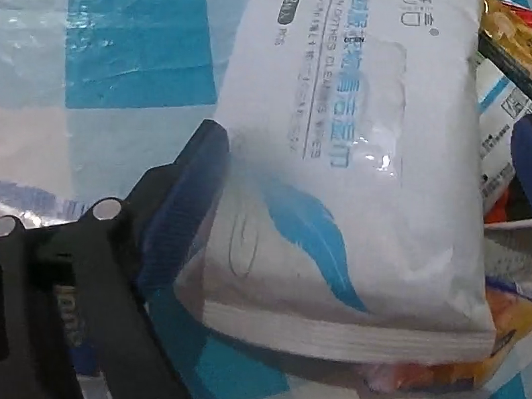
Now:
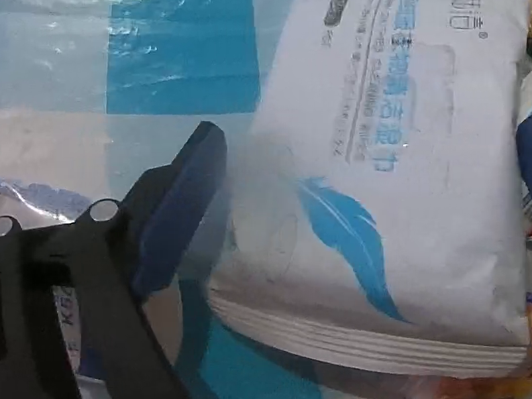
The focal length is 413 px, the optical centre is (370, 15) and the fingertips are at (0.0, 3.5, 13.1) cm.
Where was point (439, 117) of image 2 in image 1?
[392, 113]
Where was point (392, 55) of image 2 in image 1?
[345, 52]
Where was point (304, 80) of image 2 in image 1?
[256, 74]
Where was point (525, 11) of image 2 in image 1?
[477, 5]
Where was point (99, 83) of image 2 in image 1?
[59, 78]
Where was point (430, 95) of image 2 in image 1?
[382, 91]
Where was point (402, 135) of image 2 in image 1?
[355, 130]
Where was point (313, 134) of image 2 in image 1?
[269, 130]
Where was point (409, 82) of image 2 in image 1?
[361, 79]
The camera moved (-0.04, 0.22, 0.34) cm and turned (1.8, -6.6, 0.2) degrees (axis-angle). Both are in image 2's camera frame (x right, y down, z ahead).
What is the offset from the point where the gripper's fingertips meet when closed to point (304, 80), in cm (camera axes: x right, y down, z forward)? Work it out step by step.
Same point in image 1: (256, 74)
Lens distortion: small
Without the rotation = (256, 74) rotated by (-1.8, 6.6, -0.2) degrees = (306, 86)
Parallax in y = 86 - 80 = 6 px, too small to triangulate
Depth ≈ 13.6 cm
Right of the camera = (x - centre x) × depth / focal length = (304 - 370) × 13.6 / 413 = -2.2 cm
Down from the camera = (y - centre y) × depth / focal length = (80 - 15) × 13.6 / 413 = 2.1 cm
From the fingertips = (right, down, depth) - fingertips = (-2.2, 2.1, 13.6) - (0.0, 3.5, 13.1) = (-2.2, -1.4, 0.5) cm
Would the fingertips close on that exact spot? maybe
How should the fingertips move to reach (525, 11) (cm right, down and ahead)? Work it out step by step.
Same point in image 1: (477, 5)
Lens distortion: small
Without the rotation = (477, 5) rotated by (-1.8, 6.6, -0.2) degrees = (530, 17)
Parallax in y = 17 - 11 = 6 px, too small to triangulate
Depth ≈ 13.8 cm
Right of the camera ≈ 5.5 cm
Down from the camera ≈ -0.1 cm
From the fingertips = (right, down, depth) - fingertips = (5.5, -0.1, 13.8) - (0.0, 3.5, 13.1) = (5.5, -3.6, 0.7) cm
Would the fingertips close on that exact spot? no
